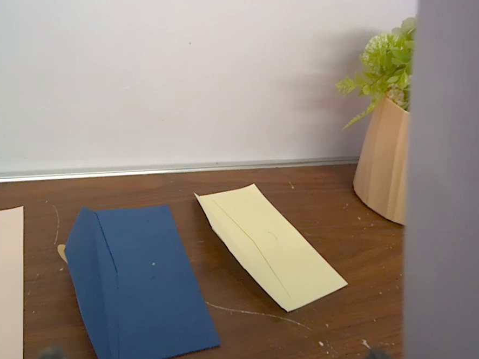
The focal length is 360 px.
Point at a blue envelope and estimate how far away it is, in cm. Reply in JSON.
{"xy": [139, 295], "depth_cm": 40.4}
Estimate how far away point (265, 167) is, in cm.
68.4
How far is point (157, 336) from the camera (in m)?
0.369
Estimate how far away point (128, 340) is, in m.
0.360
